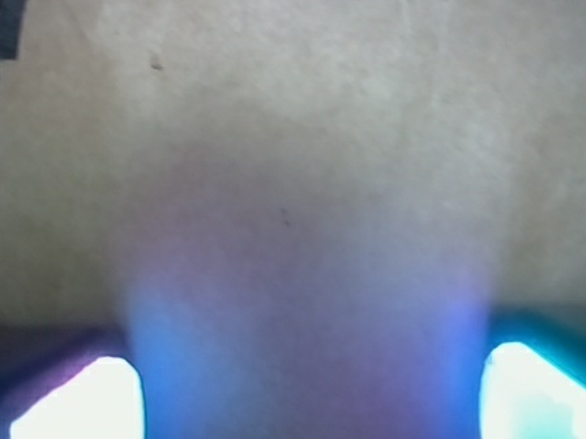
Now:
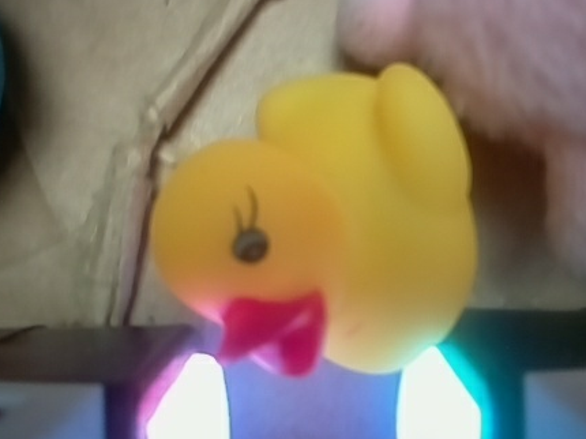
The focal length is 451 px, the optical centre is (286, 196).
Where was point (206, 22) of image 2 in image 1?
out of view
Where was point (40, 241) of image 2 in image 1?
out of view
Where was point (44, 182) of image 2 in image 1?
out of view
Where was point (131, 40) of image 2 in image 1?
out of view
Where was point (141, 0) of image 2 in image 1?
out of view
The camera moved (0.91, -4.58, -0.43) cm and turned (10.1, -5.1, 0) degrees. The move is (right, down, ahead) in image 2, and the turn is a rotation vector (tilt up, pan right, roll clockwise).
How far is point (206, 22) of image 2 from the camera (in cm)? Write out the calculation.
Match in image 1: out of view, so can't triangulate
Depth ≈ 6.8 cm
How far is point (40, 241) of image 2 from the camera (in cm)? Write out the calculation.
Match in image 1: out of view, so can't triangulate
Depth ≈ 6.8 cm
